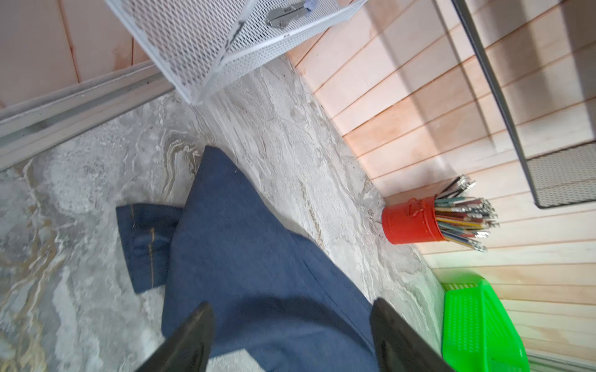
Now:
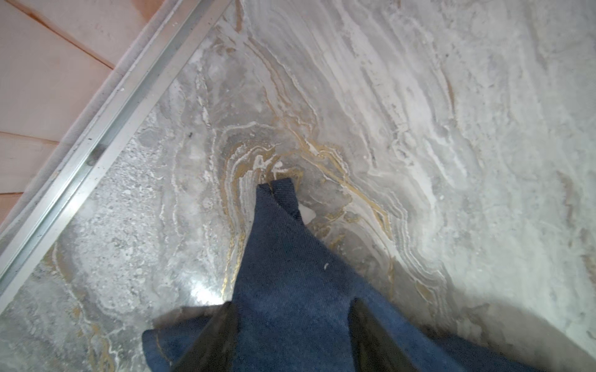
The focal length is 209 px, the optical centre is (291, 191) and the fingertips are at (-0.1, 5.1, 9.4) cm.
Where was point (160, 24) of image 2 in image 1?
[122, 75]
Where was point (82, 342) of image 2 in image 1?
[29, 232]
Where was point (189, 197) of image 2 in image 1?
[144, 155]
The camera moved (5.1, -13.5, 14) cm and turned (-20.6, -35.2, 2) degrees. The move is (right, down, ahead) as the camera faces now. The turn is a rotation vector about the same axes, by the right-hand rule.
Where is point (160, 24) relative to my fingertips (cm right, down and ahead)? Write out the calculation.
Same point in image 1: (122, 75)
Lens distortion: small
With the camera's turn undone = (122, 75) rotated by (20.6, 35.2, -2) degrees = (255, 6)
Shift in x = 255 - 160 = 95 px
Pixels from centre = 255 - 291 = -36 px
Depth = (focal length × move right - pixels from centre × move ahead) / shift = (209 × 5.1 - (-36) × 14) / 95 = (1065.9 - (-504)) / 95 = 1569.9 / 95 = 16.5 cm
Right of the camera ≈ -10.4 cm
Down from the camera ≈ -12.4 cm
Offset = (right, down, depth) - fingertips = (-10.4, -12.4, 16.5) - (-0.1, 5.1, 9.4) = (-10.3, -17.5, 7.1) cm
If I closed now, would that point be between the fingertips? no
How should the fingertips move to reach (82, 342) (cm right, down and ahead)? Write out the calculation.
Same point in image 1: (29, 232)
Lens distortion: small
With the camera's turn undone = (29, 232) rotated by (20.6, 35.2, -2) degrees = (231, 157)
Shift in y = 157 - 342 = -185 px
Pixels from centre = 157 - 191 = -34 px
Depth = (focal length × move down - pixels from centre × move ahead) / shift = (209 × (-13.5) - (-34) × 14) / (-185) = (-2821.5 - (-476)) / (-185) = -2345.5 / (-185) = 12.7 cm
Right of the camera ≈ -12.8 cm
Down from the camera ≈ 8.6 cm
Offset = (right, down, depth) - fingertips = (-12.8, 8.6, 12.7) - (-0.1, 5.1, 9.4) = (-12.7, 3.5, 3.3) cm
If I closed now, would that point be between the fingertips? no
